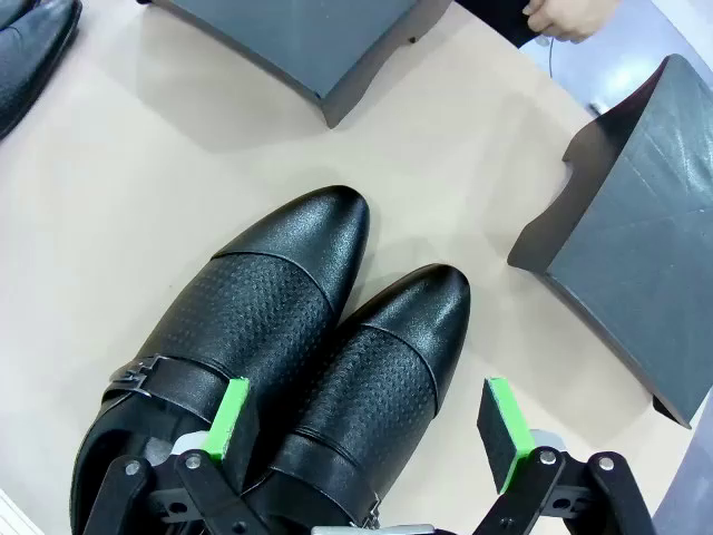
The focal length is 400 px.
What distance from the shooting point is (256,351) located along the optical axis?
0.605 feet

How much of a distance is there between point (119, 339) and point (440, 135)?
27.7 cm

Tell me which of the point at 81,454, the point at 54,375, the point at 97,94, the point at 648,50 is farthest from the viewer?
the point at 648,50

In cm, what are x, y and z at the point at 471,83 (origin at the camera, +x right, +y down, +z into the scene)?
(9.8, -16.5, 31.0)

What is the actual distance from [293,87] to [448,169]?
12.9 cm

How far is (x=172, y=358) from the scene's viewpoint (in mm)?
174

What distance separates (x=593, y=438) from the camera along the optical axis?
0.924ft

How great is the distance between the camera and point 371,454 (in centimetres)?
17.9

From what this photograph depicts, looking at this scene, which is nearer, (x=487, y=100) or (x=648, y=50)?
(x=487, y=100)

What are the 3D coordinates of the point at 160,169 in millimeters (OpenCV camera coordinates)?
(-139, -75, 256)

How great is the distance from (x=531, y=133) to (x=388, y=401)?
25.8 cm

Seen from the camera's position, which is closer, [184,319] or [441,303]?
[184,319]

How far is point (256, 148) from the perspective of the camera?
270 mm

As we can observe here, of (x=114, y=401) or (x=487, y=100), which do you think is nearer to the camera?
(x=114, y=401)

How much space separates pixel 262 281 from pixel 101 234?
0.138 m

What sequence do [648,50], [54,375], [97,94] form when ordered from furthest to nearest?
[648,50], [97,94], [54,375]

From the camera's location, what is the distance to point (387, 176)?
28.2 cm

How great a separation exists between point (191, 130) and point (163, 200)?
5.6cm

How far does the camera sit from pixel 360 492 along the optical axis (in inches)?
6.63

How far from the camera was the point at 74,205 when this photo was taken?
24.1 centimetres

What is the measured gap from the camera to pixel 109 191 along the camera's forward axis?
248 mm

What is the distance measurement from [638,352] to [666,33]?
8.097ft

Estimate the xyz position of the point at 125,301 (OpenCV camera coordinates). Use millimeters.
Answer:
(-156, 17, 240)
